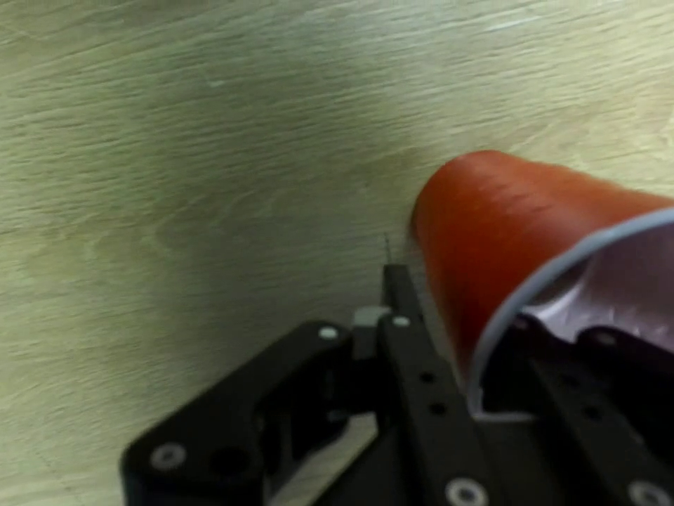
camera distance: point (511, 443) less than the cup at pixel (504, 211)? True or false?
True

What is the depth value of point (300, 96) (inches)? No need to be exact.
8

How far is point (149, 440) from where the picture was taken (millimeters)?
87

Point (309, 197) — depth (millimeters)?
230

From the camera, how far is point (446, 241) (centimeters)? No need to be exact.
18

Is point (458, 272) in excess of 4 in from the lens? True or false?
True

